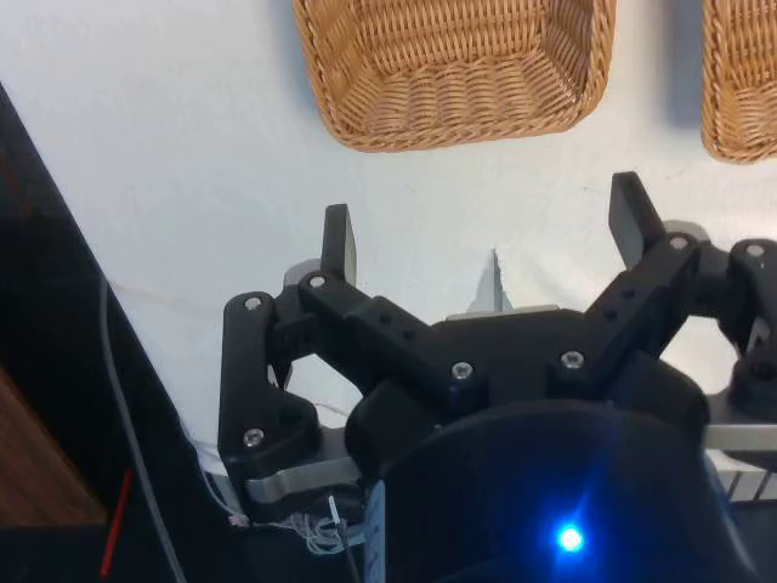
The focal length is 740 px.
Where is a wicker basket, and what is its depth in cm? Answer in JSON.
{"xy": [410, 73], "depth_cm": 54.8}
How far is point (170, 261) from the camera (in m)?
0.702
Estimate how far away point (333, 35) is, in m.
0.500
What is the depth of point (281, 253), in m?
0.693
